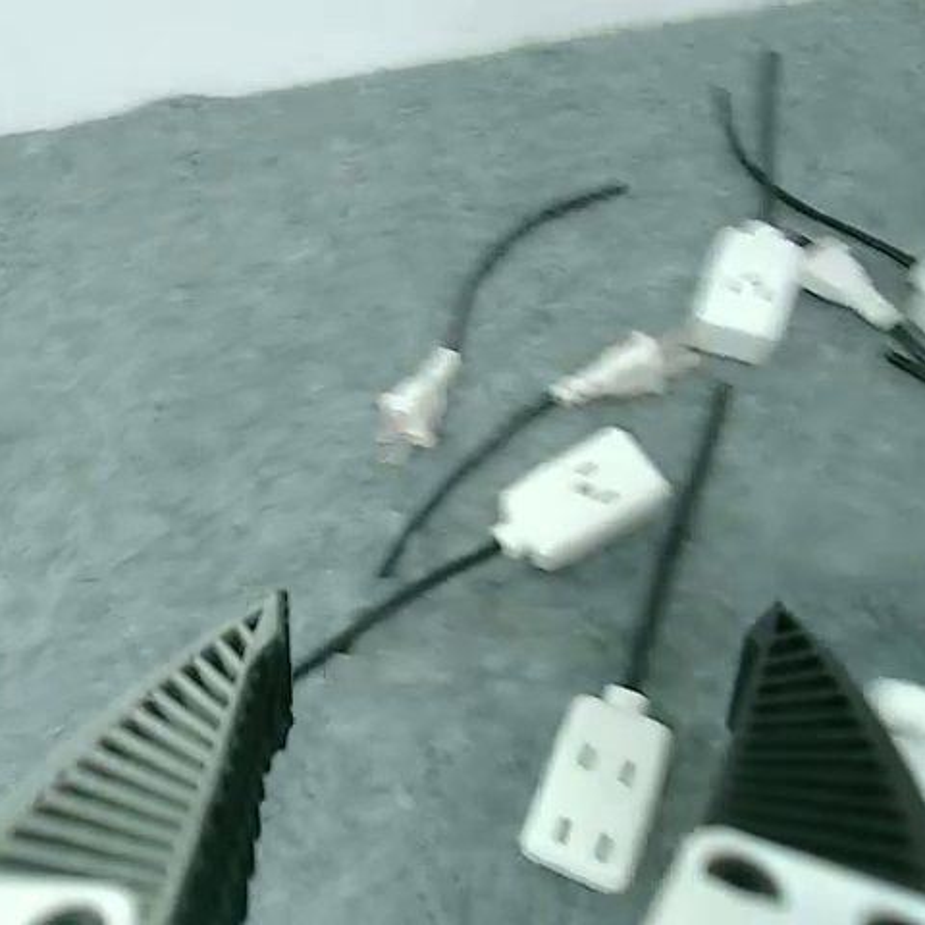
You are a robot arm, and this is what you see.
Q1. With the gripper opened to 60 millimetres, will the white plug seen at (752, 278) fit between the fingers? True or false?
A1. True.

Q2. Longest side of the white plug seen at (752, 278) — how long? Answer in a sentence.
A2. The real-world length of the white plug seen at (752, 278) comes to approximately 56 millimetres.

